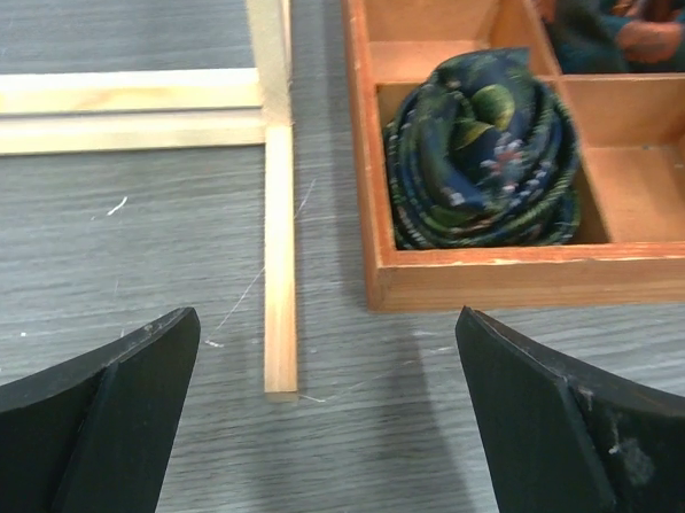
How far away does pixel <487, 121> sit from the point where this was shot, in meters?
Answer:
0.17
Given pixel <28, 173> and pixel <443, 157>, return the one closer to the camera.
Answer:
pixel <443, 157>
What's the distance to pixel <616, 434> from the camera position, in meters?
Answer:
0.07
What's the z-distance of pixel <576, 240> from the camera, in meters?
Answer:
0.18
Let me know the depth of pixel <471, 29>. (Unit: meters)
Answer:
0.27
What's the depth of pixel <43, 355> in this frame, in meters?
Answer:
0.19
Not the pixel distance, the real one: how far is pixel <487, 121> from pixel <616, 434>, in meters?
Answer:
0.13
